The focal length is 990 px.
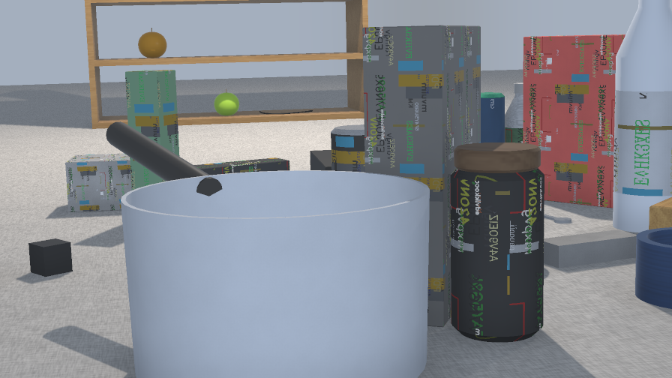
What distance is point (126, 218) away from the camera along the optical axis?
608mm

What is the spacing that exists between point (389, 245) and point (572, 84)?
708 mm

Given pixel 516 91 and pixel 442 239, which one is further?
pixel 516 91

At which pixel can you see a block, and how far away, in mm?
(589, 248), 916 mm

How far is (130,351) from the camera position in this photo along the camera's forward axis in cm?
69.2

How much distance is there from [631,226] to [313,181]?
461 millimetres

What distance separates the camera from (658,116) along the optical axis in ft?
3.379

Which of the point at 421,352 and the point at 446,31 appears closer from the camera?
the point at 421,352

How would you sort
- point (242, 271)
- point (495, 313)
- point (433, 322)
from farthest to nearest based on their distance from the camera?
point (433, 322)
point (495, 313)
point (242, 271)

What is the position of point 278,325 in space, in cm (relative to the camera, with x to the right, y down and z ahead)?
(-3.3, 7.8, 56.1)

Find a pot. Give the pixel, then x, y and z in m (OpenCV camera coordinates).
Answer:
(274, 271), at (-0.035, 0.046, 0.555)

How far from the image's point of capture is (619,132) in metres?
1.061

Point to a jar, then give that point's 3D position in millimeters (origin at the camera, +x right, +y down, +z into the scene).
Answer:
[497,241], at (110, 36, 675)

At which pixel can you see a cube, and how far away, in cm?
(50, 257), 92.1 cm

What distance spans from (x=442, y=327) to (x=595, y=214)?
493 mm

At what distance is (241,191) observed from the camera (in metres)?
0.741

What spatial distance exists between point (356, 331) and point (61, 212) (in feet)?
2.570

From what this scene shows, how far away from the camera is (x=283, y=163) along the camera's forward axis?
4.681 feet

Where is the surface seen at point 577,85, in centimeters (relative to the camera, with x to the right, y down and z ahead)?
(29.6, -12.8, 121.6)

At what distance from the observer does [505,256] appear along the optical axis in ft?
2.220

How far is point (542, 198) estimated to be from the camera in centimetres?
68.9
